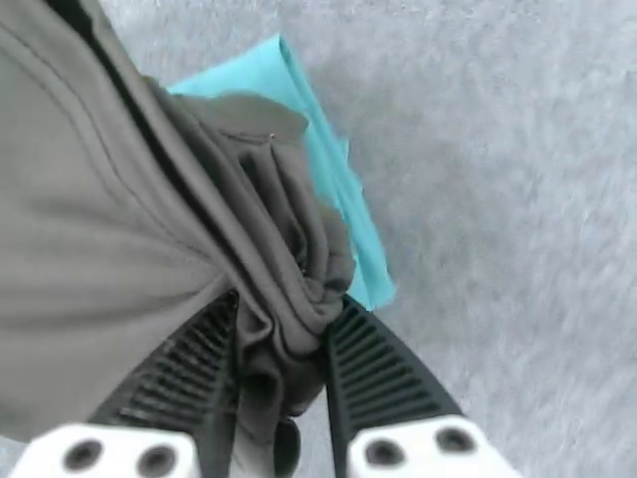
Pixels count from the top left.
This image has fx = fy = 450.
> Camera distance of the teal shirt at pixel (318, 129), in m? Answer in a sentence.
The camera sees the teal shirt at pixel (318, 129) at a depth of 0.213 meters.
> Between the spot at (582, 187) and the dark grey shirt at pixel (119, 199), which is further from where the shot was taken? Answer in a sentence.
Of the two, the dark grey shirt at pixel (119, 199) and the spot at (582, 187), the farther is the spot at (582, 187).
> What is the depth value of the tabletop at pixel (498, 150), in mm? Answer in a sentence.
The range from the camera to the tabletop at pixel (498, 150) is 238 millimeters.
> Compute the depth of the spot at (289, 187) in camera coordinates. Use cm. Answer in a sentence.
From where the picture was taken, the spot at (289, 187) is about 12.8 centimeters away.
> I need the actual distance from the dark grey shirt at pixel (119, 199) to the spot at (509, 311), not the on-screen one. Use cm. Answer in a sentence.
In the real scene, the dark grey shirt at pixel (119, 199) and the spot at (509, 311) are separated by 19.9 centimeters, point to point.
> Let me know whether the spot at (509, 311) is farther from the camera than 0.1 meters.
Yes.
